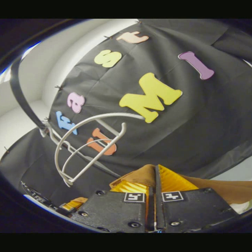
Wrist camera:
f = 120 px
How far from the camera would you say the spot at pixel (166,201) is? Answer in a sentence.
The camera is 0.06 m from the spot at pixel (166,201).
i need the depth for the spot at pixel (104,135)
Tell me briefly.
Close to 0.76 m.
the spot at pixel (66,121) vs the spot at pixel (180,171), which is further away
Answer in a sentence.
The spot at pixel (66,121) sits farther back.
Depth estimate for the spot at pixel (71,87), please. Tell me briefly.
Looks like 0.77 m.
